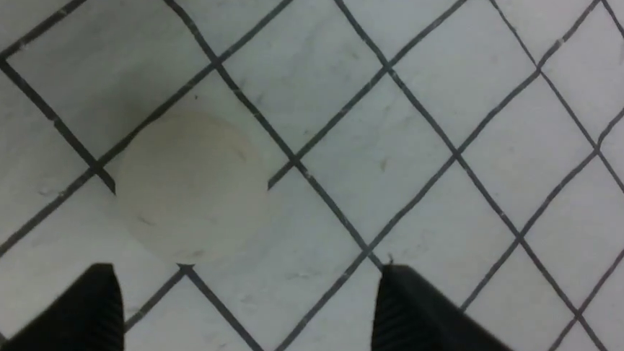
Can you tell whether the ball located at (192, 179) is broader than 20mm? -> Yep.
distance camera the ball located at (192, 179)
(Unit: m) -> 0.15m.
